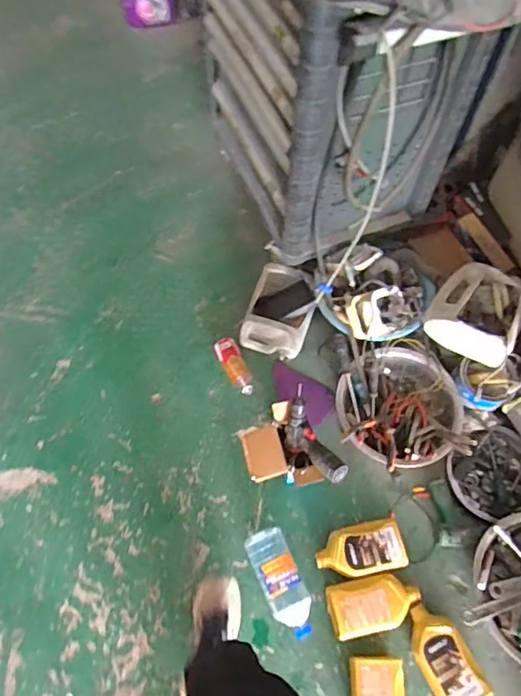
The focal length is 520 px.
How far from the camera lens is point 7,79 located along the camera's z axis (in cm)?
218.6

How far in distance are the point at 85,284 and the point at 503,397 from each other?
4.398 feet

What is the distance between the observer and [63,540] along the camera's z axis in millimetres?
1346

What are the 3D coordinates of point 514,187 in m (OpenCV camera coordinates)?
(0.766, -0.483, 1.544)

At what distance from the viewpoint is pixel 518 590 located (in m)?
1.200

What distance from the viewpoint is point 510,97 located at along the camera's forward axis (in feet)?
5.268

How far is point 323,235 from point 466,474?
78.5cm

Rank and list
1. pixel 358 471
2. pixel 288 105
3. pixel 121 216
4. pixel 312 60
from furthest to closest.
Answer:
pixel 121 216
pixel 358 471
pixel 288 105
pixel 312 60

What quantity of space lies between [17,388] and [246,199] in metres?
1.013

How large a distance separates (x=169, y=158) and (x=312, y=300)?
92.7 cm

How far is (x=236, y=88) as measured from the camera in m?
1.534

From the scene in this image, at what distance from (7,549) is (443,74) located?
159.3cm

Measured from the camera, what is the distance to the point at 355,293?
1.487m

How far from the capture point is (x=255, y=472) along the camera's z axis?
4.414ft

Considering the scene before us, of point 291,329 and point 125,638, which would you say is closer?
point 125,638

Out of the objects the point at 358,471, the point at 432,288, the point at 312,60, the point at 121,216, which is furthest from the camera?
the point at 121,216

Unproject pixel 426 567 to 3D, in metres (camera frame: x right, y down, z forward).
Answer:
(0.426, 0.563, 1.331)

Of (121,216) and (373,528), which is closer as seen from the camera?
(373,528)

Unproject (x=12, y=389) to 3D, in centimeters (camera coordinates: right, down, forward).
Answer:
(-74.2, 12.4, 155.2)

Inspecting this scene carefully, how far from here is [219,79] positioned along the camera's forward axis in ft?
5.664

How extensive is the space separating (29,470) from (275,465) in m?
0.685

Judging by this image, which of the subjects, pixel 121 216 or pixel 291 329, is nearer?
pixel 291 329

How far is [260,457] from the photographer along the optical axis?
1.350 meters
